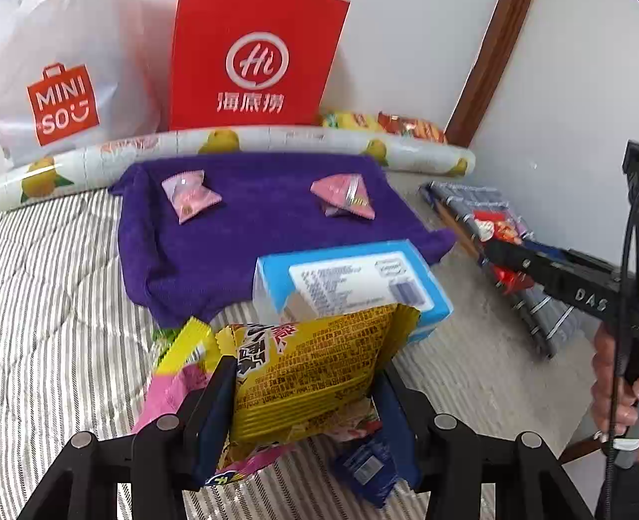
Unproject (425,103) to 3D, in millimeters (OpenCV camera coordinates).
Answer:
(266, -393, 661)

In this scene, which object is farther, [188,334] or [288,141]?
[288,141]

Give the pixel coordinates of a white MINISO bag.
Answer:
[62,69]

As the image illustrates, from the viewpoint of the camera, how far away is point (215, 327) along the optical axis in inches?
9.81

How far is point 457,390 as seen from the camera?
266mm

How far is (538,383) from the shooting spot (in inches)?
11.77

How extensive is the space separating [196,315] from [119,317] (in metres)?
0.08

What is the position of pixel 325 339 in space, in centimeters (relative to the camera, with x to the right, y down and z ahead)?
(0.2, 2.6, 9.9)

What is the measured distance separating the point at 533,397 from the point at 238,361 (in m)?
0.37

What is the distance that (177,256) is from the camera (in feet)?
0.92

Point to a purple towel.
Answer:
(261, 223)

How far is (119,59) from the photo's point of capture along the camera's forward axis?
0.24 metres

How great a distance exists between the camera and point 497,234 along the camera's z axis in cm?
20.4

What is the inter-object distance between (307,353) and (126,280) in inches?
7.50

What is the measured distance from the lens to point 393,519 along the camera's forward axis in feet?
0.55

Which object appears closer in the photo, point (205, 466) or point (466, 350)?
point (205, 466)

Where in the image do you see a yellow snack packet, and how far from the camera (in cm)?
[311, 373], 9.4 cm

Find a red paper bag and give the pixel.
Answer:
(256, 54)

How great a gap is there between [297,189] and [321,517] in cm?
37.8

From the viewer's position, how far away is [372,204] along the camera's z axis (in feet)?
1.41

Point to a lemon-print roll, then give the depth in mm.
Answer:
(231, 148), 372 mm

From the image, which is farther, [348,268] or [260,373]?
[348,268]
